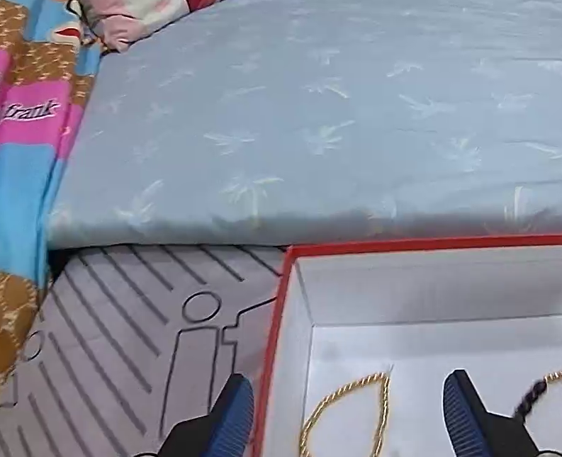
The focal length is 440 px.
1. Along the viewing direction, how far away is the red-rimmed white box near (278, 359)? Answer in a sentence.
It's roughly 7.0 in from the lens.
2. Can you tell how far the spot at (450, 243) is from the camera? Tell me briefly.
Close to 7.8 in.
3. Based on this photo, what's the distance between the red-rimmed white box near (278, 359) and the light blue quilt near (452, 125)? Tell me briefly.
About 9.6 in apart.
4. How far is the light blue quilt near (452, 125) from where the picture was taken? Answer in a sentence.
The depth is 12.8 in.
5. Find the depth of the spot at (491, 301). Answer in a sentence.
It's roughly 8.5 in from the lens.
6. Check the photo: how much farther is the spot at (96, 47) than the spot at (152, 105)? Tell me briefly.
By about 7.7 in.
